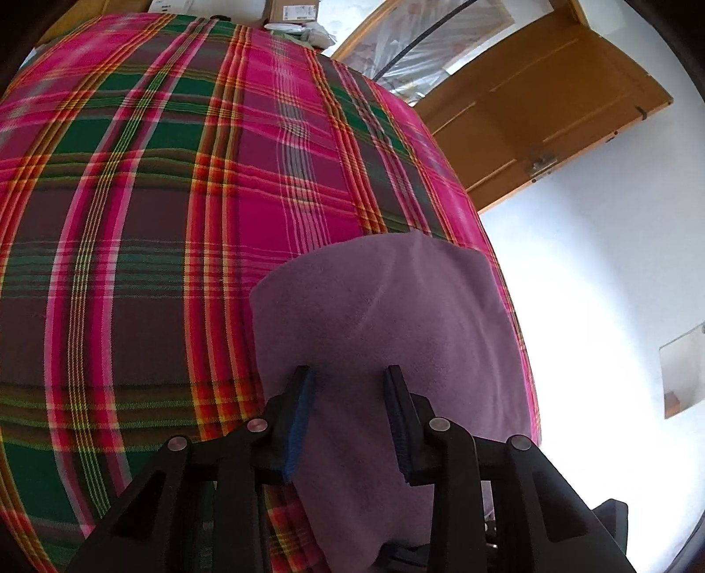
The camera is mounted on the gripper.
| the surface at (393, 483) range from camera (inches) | 4.8 |
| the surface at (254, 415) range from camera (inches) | 4.8 |
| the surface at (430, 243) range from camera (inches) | 8.8 |
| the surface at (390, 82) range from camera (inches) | 55.9 |
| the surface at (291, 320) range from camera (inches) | 5.2 |
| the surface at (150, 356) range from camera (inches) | 3.9 |
